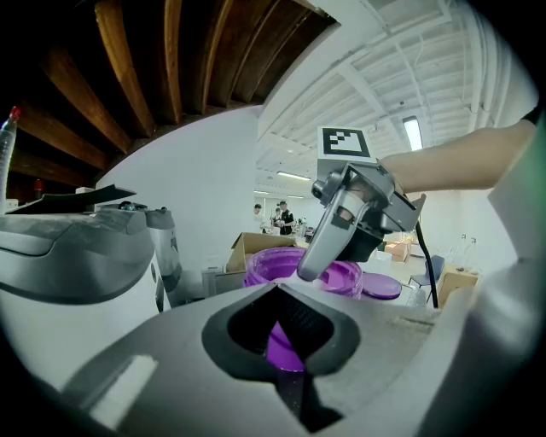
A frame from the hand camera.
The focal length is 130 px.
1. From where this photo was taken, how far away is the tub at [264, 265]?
The camera is separated from the tub at [264, 265] by 9.1in.
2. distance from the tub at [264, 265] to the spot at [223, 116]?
The 3D distance between the tub at [264, 265] and the spot at [223, 116] comes to 62.9in.
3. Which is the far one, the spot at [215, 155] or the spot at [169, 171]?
Of the spot at [215, 155] and the spot at [169, 171], the one farther from the camera is the spot at [215, 155].
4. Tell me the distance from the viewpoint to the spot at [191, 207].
Relative to the camera, the spot at [191, 207] sits at a depth of 43.4in.
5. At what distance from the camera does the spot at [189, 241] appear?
The camera sees the spot at [189, 241] at a depth of 44.1in.
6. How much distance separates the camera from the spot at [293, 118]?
The photo places the spot at [293, 118] at a depth of 65.2in.
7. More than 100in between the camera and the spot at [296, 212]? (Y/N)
Y
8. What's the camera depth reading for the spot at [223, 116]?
The spot at [223, 116] has a depth from the camera of 44.4in.
